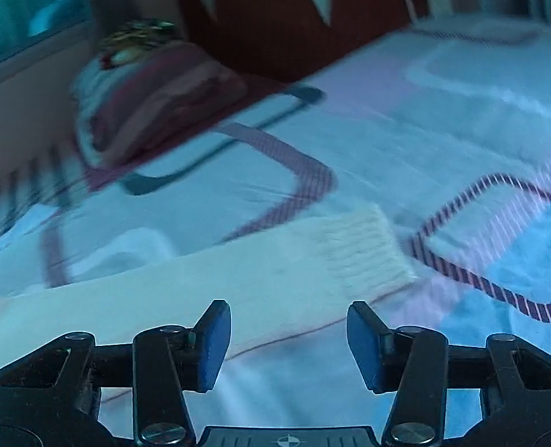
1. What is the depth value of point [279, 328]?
Approx. 23.0 cm.
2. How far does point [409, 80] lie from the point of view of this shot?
Approx. 44.9 cm.
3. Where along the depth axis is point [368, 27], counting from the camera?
Approx. 87.5 cm.
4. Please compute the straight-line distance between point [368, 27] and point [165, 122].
Approx. 64.9 cm.
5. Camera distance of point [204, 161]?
Approx. 42.2 cm.
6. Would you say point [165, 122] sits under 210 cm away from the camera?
Yes.
